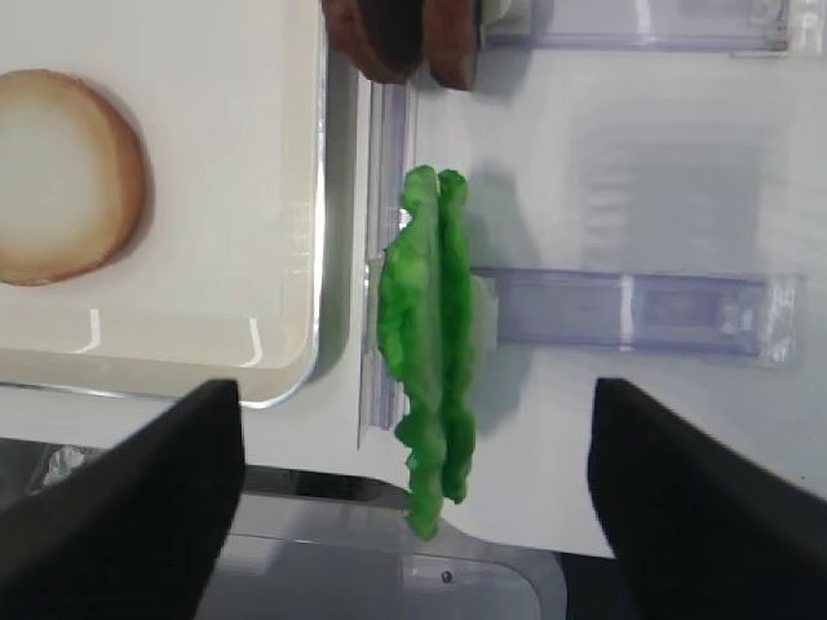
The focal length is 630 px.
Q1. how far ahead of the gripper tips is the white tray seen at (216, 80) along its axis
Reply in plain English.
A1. The white tray seen at (216, 80) lies ahead of the gripper tips, along the gripper axis, by 19.4 cm.

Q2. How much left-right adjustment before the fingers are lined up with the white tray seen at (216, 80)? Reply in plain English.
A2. The off-center distance of the white tray seen at (216, 80) from the gripper centerline is 8.8 cm to the left.

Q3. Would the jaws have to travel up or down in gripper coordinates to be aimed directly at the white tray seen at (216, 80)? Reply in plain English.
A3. In gripper coordinates, the vertical direction toward the white tray seen at (216, 80) is up.

